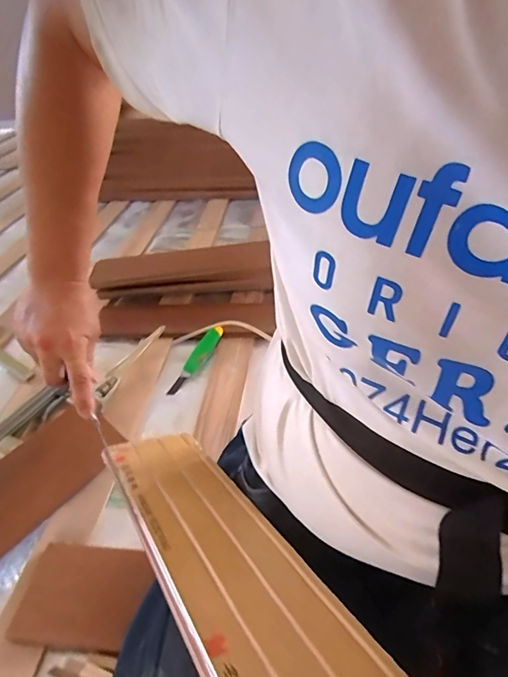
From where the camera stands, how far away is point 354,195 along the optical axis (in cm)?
18.8

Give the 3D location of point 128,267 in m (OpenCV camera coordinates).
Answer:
(-0.339, -0.191, 1.163)

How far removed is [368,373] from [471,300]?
0.071 metres

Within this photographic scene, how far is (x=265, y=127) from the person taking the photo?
21.2 centimetres

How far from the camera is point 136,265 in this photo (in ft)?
3.876

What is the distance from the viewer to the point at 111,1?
27.5cm

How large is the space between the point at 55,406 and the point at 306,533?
0.694m

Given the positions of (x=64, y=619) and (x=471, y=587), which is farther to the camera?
(x=64, y=619)

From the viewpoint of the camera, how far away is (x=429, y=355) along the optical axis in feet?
0.674

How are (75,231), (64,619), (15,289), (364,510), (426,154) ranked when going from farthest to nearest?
1. (15,289)
2. (64,619)
3. (75,231)
4. (364,510)
5. (426,154)

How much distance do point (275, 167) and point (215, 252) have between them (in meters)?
1.084

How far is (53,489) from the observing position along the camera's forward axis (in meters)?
0.680

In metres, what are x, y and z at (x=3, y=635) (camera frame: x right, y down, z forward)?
(-0.332, 0.395, 0.572)

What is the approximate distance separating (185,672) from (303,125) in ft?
1.372

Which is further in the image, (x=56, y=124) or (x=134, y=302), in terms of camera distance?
(x=134, y=302)

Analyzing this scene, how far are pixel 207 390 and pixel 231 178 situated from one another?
129.4cm

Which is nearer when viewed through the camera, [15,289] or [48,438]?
[48,438]

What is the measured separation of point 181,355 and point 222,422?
0.240 metres

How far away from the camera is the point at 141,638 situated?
41.6 centimetres

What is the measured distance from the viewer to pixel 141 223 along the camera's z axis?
1.778m

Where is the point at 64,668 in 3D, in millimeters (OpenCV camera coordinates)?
(-236, 412, 538)

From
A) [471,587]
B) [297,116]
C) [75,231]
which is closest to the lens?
[297,116]

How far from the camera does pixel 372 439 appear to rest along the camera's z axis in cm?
28.6
